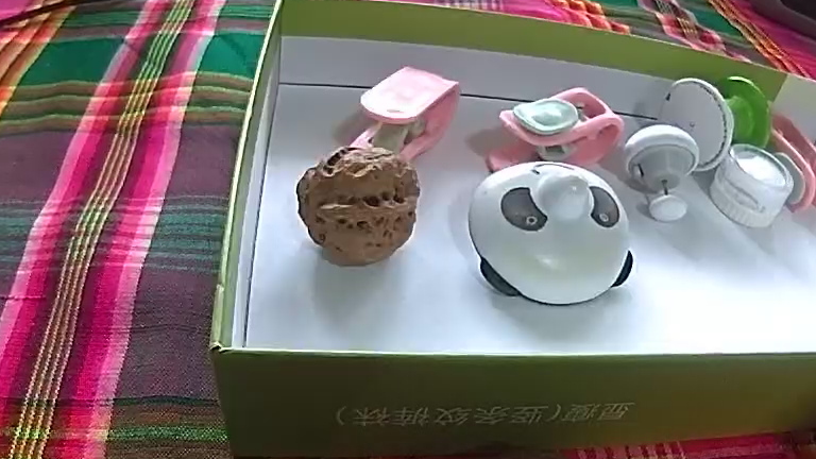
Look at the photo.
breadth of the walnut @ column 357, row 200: 2.9 centimeters
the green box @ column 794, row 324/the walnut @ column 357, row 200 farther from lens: the green box
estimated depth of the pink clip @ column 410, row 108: 17.6 centimeters
